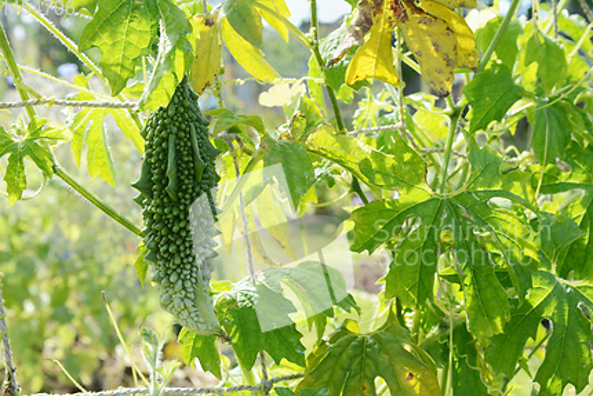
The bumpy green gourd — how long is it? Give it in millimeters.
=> 151 millimeters
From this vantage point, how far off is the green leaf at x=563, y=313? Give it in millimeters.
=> 545 millimeters
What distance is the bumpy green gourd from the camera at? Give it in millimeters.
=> 428 millimeters
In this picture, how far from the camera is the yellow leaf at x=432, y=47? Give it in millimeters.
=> 491 millimeters
